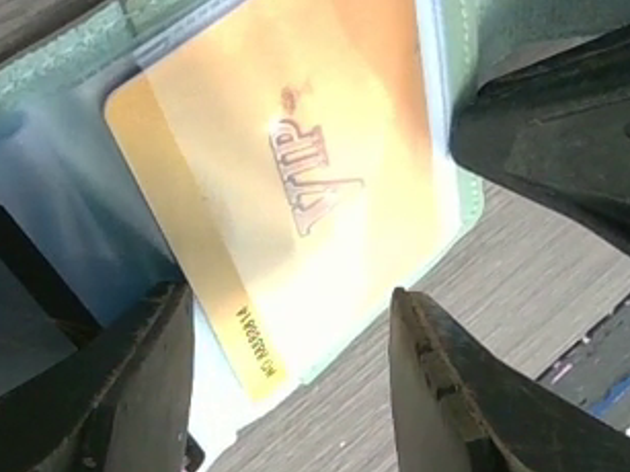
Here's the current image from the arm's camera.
Q: distance camera point [5, 181]
Measure in millimeters. Reply in plain English.
A: The camera is 113 mm from point [5, 181].
Q: depth of point [273, 81]
Measure in millimeters. Reply in plain English.
A: The depth is 134 mm.
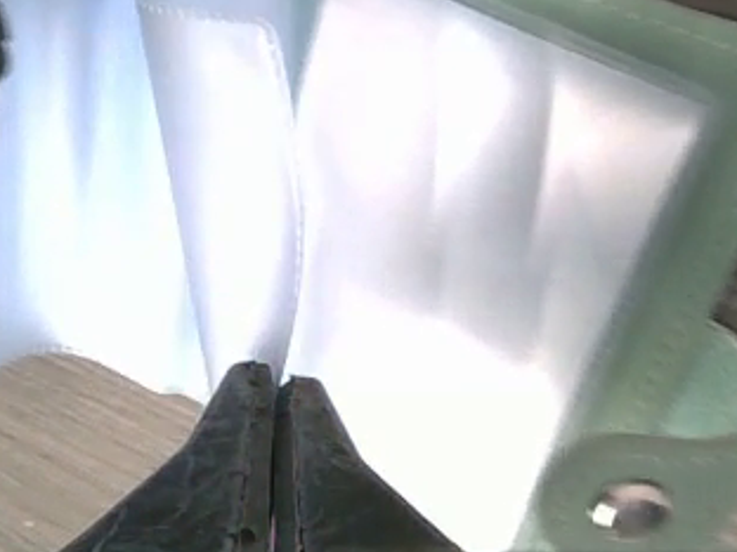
Q: distance camera point [338, 470]
Measure in millimeters. Reply in plain English.
A: The camera is 105 mm from point [338, 470].
Q: depth of point [140, 173]
Measure in millimeters. Reply in plain English.
A: The depth is 186 mm.
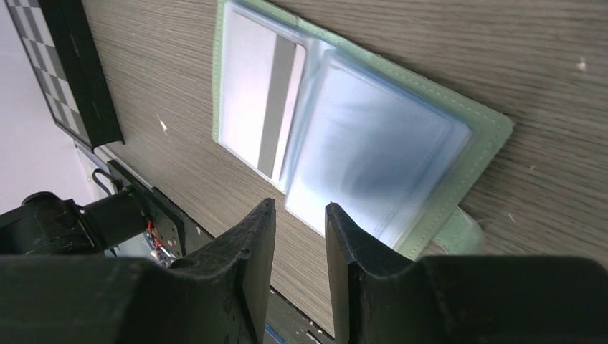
Q: distance camera point [510, 61]
Measure in millimeters. Reply in plain English.
A: The camera is 100 mm from point [510, 61].
Q: depth of point [493, 195]
Measure in millimeters. Reply in plain English.
A: The depth is 119 mm.
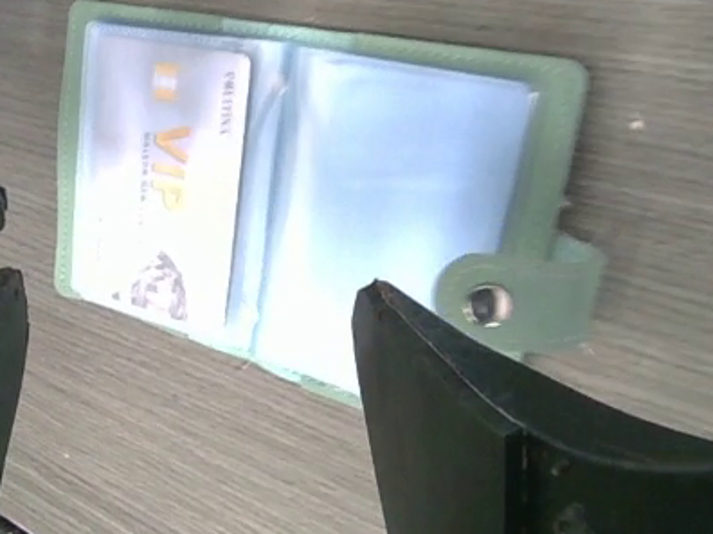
Q: distance camera point [391, 213]
Measure in millimeters. Reply in plain English.
A: The camera is 211 mm from point [391, 213].
Q: depth of point [490, 71]
Measure in millimeters. Reply in plain English.
A: The depth is 197 mm.
